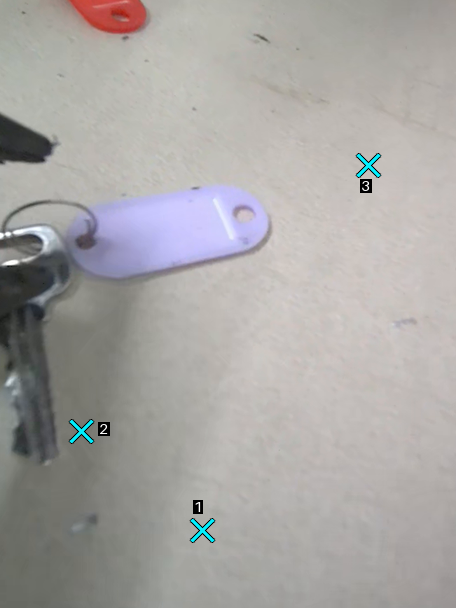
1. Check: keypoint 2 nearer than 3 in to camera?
nope
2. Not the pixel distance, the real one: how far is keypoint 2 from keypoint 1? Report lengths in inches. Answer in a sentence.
Keypoint 1 lies at a distance from keypoint 2 of about 1.2 in.
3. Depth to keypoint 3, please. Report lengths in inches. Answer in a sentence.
The distance between the lens and keypoint 3 is 5.8 in.
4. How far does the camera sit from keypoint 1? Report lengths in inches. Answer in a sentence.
Along the camera's viewing axis, keypoint 1 is 4.0 in out.
